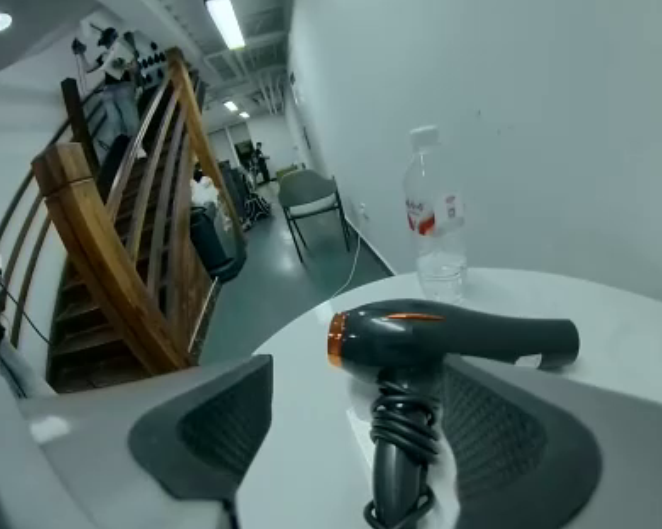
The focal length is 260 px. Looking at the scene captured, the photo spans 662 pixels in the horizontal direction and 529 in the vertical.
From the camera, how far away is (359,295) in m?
0.415

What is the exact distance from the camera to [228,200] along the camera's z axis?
2.654m

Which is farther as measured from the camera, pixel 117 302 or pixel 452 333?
pixel 117 302

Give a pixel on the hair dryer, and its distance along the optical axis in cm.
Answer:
(455, 336), 18.9 cm

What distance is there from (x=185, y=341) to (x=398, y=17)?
1842 millimetres

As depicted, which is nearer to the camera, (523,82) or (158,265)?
(523,82)

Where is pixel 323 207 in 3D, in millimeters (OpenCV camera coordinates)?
(-74, -522, 2318)

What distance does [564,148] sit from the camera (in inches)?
10.96

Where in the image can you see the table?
(657,331)

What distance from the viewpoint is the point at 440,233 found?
270 mm

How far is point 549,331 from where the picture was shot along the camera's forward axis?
0.615ft

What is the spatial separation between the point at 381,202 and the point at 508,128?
987mm

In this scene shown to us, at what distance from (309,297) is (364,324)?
67.60 inches

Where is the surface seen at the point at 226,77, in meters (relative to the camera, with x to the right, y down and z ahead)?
(-1.701, -2.874, 3.242)

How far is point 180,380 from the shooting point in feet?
0.228

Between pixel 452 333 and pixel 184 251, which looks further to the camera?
pixel 184 251

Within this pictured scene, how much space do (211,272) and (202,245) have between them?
0.919ft

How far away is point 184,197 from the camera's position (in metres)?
2.010

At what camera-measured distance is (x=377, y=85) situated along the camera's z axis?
0.832 meters
